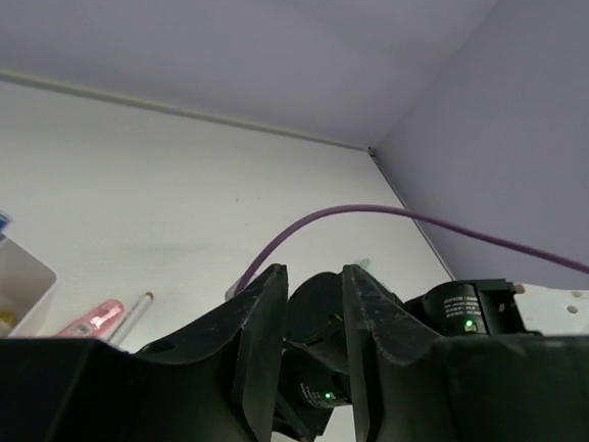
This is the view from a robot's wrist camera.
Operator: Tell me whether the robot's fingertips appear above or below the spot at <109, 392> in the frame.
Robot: Above.
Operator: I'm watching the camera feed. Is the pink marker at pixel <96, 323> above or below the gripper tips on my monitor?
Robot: Below.
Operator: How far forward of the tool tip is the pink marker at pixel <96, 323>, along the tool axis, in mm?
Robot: 94 mm.
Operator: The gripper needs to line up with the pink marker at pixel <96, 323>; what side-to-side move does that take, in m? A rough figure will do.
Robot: 0.23 m to the left.
